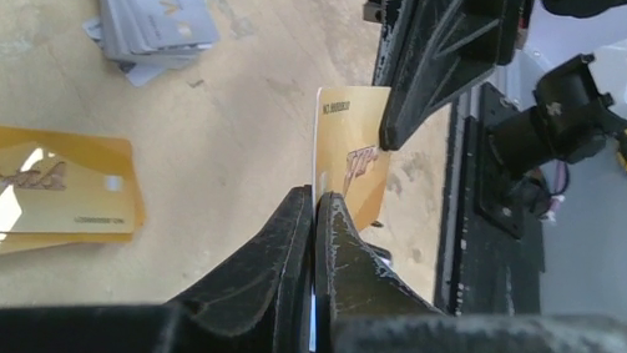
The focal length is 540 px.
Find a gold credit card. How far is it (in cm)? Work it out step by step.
Location: (38, 182)
Edge pixels: (37, 238), (42, 130)
Apparent size = √((42 - 37)² + (238 - 130)²) = 108 px
Real size ≈ 5.6 cm
Distance = focal length · real size / apparent size = 540 · 5.6 / 108 = 28.0 cm
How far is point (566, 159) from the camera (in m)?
0.540
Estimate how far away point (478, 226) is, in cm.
52.7
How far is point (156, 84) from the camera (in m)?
0.363
